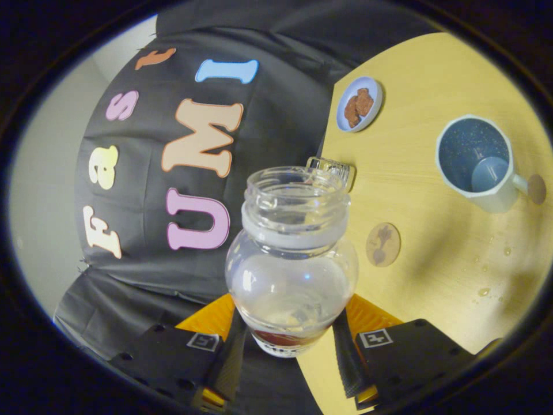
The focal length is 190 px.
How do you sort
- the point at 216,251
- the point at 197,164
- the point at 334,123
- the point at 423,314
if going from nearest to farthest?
1. the point at 423,314
2. the point at 334,123
3. the point at 197,164
4. the point at 216,251

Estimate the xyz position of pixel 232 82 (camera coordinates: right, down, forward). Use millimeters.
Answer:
(-205, -623, 632)

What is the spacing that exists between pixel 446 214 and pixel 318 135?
664 mm

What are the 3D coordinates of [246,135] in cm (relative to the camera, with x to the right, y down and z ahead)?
(-12.5, -32.8, 70.0)

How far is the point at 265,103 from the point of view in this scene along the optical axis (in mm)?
674

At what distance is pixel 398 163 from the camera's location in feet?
0.934

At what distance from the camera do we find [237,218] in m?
0.771

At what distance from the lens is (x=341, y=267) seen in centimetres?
8.1

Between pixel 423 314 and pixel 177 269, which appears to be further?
pixel 177 269

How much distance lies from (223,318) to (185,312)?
2.998 ft

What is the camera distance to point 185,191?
0.717 metres

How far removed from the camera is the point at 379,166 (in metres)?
0.341

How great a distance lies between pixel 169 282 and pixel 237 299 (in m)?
0.963

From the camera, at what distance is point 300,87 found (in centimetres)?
66.1

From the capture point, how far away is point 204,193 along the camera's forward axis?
0.732m

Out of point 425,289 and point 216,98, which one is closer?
point 425,289

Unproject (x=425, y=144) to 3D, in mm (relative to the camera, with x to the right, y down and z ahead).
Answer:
(236, -121, 218)

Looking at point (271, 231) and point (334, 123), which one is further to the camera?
point (334, 123)

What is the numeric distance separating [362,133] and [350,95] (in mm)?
166

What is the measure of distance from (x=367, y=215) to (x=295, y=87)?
69.8 centimetres

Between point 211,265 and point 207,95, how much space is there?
86.4 centimetres

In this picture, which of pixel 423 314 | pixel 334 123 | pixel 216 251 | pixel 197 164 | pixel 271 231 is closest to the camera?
pixel 271 231

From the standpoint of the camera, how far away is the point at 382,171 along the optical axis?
1.072 ft
